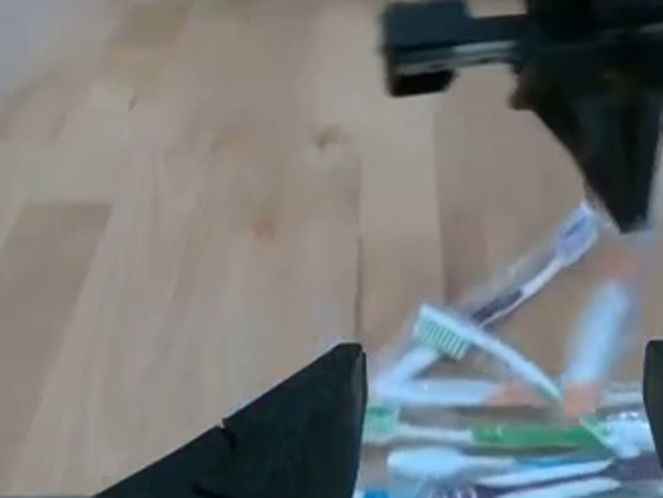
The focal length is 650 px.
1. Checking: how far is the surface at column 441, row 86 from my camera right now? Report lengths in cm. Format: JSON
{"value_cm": 28.6}
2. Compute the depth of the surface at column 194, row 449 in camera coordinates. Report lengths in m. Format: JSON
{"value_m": 0.073}
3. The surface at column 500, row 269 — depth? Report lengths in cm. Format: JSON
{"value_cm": 35.0}
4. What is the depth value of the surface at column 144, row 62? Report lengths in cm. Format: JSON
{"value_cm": 48.2}
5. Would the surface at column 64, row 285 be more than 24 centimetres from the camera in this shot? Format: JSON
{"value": true}
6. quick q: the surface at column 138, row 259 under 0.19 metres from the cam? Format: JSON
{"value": false}
